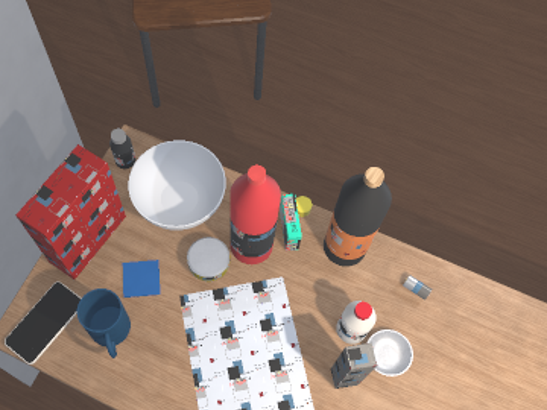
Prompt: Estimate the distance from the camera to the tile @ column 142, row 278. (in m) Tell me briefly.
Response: 1.33 m from the camera.

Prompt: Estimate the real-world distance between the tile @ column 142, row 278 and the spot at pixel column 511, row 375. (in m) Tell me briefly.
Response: 0.73 m

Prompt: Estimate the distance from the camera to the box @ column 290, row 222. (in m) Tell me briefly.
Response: The depth is 1.32 m.

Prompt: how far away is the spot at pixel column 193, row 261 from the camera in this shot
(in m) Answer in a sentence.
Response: The camera is 1.31 m from the spot at pixel column 193, row 261.

